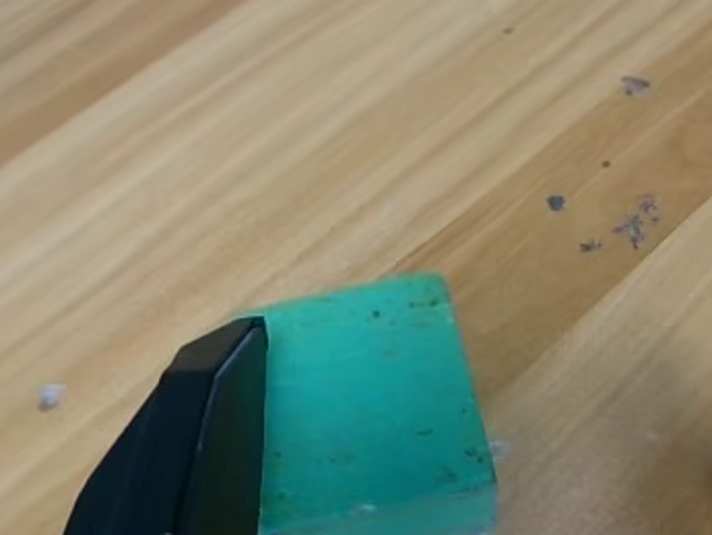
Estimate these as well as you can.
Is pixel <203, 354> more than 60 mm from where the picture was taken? Yep.
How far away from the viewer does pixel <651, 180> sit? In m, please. 0.193 m.
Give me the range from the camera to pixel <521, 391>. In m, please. 0.171 m.
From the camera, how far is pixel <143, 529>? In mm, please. 77 mm.
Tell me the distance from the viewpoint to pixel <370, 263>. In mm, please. 191 mm.
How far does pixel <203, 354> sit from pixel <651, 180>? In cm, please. 12.9 cm.
